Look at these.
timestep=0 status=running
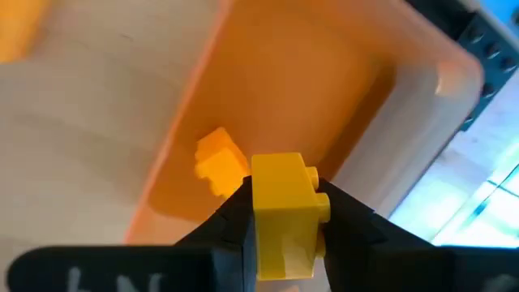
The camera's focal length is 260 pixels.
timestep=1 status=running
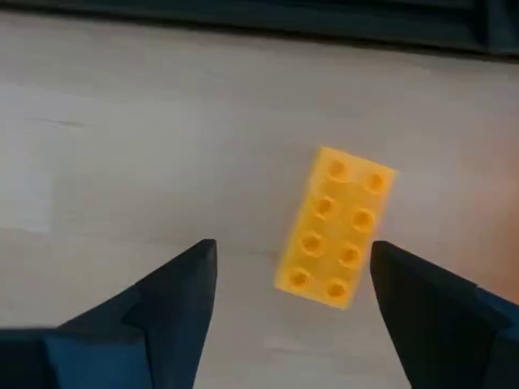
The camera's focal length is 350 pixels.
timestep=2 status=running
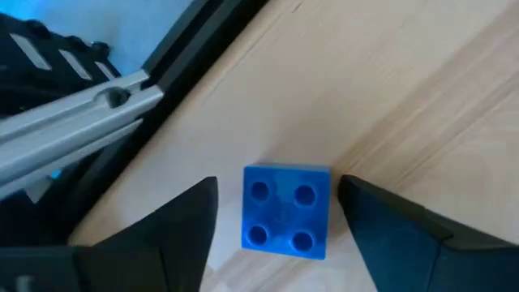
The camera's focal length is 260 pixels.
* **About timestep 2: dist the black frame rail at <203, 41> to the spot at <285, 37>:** 3.8 cm
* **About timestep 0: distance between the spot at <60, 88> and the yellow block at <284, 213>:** 14.8 cm
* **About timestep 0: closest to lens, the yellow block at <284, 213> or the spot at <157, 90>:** The yellow block at <284, 213>
